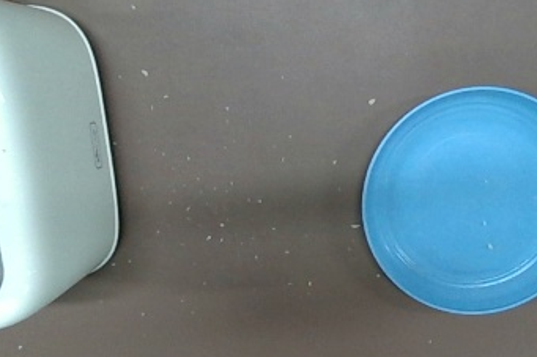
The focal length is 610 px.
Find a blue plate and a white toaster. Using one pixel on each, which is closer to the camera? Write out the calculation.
Blue plate: pixel (477, 200), depth ~ 53.8 cm
White toaster: pixel (41, 154), depth ~ 40.4 cm
Comparison: 40.4 < 53.8
Closer: white toaster
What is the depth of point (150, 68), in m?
0.52
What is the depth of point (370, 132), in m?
0.53
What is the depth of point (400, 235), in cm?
54.3
